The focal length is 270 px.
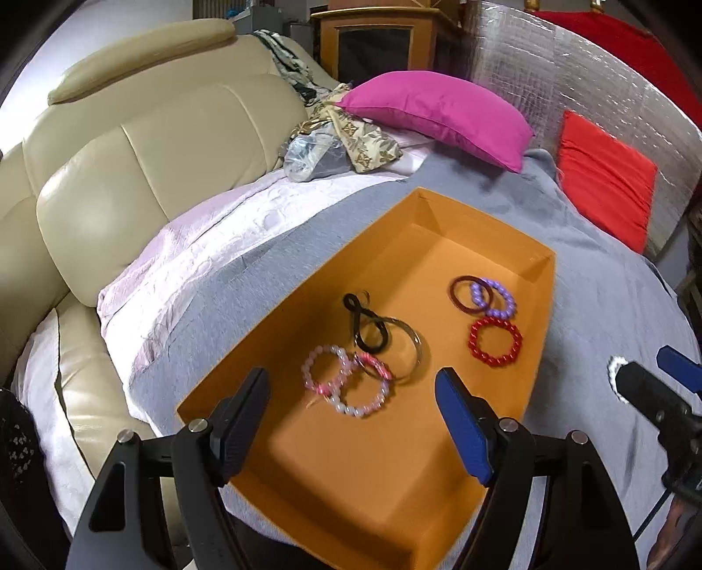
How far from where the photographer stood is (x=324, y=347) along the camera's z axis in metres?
0.24

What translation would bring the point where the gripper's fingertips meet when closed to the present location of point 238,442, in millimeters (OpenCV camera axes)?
(-35, 10, -59)

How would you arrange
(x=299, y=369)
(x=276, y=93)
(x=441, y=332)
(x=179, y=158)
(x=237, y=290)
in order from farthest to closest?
1. (x=276, y=93)
2. (x=179, y=158)
3. (x=237, y=290)
4. (x=441, y=332)
5. (x=299, y=369)

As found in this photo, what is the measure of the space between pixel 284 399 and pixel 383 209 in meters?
0.30

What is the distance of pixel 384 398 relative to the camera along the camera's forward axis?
0.690ft

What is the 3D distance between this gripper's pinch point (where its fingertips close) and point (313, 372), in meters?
0.10

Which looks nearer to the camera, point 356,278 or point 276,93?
point 356,278

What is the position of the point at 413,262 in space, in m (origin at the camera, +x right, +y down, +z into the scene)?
(0.077, -0.046, 0.315)

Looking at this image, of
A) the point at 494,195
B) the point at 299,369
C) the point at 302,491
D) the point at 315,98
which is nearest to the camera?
the point at 302,491

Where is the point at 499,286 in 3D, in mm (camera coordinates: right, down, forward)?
(176, -18, 284)

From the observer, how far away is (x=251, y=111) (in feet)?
1.45

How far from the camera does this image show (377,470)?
6.94 inches

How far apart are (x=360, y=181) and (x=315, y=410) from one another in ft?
1.39

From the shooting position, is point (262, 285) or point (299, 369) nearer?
point (299, 369)

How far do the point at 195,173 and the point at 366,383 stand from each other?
0.45 m

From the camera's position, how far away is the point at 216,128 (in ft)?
1.30

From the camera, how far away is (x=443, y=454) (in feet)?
0.60

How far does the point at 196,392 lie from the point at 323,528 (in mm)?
137

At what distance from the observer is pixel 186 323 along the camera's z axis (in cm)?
27.2

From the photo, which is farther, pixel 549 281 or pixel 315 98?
pixel 315 98

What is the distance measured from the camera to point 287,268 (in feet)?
1.03

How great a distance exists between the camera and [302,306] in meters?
0.23

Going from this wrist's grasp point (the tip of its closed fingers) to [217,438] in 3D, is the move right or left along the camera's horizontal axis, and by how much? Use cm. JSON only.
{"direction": "left", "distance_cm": 3.8}

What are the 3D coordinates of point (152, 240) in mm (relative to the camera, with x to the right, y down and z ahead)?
(-323, -100, 346)

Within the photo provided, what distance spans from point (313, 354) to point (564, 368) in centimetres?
27.5

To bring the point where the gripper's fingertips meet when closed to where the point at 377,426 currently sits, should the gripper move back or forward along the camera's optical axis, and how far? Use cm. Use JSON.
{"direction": "forward", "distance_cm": 6.8}

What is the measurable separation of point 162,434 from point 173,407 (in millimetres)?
32
